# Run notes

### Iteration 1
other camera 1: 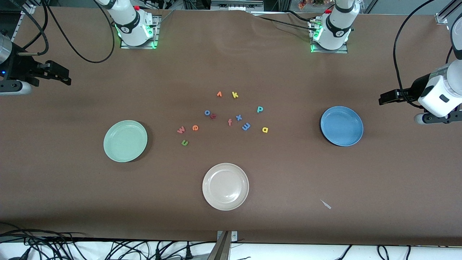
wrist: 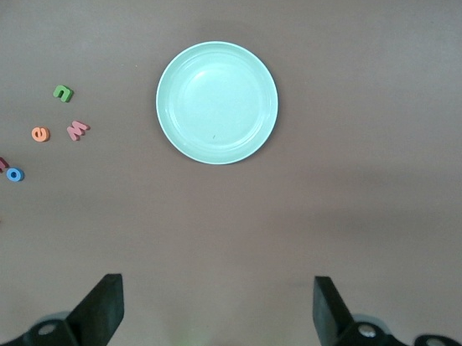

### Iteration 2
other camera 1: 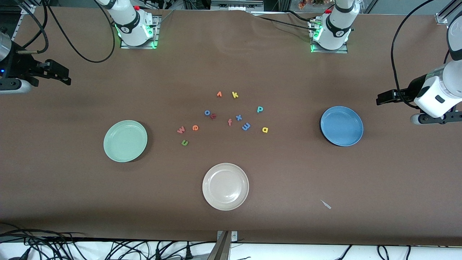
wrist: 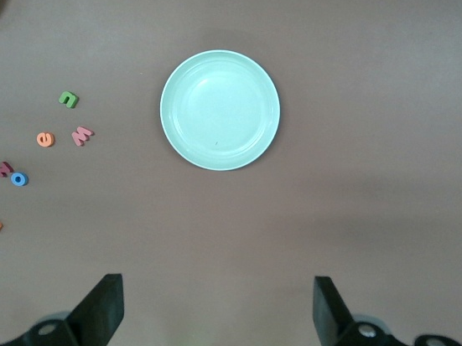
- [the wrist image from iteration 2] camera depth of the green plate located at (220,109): 558 mm

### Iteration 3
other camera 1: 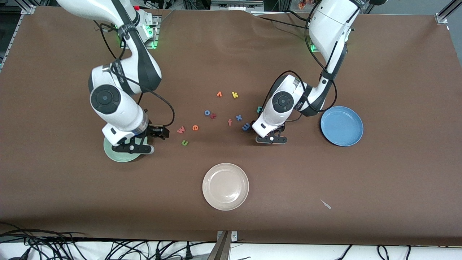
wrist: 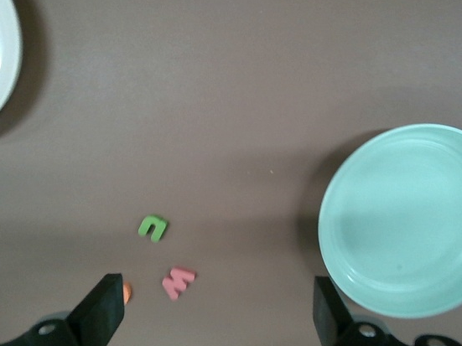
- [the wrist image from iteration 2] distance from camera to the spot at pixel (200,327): 664 mm
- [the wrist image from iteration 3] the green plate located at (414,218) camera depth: 331 mm
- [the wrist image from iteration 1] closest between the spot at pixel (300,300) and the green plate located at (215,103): The green plate located at (215,103)
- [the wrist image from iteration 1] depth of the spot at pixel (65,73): 551 mm
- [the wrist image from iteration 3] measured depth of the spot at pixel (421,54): 308 mm
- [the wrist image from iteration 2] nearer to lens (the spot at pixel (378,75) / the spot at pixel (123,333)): The spot at pixel (378,75)
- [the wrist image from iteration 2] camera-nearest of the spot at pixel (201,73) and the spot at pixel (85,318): The spot at pixel (85,318)
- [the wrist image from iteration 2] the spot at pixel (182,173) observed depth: 591 mm
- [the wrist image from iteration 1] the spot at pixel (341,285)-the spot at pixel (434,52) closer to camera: The spot at pixel (434,52)
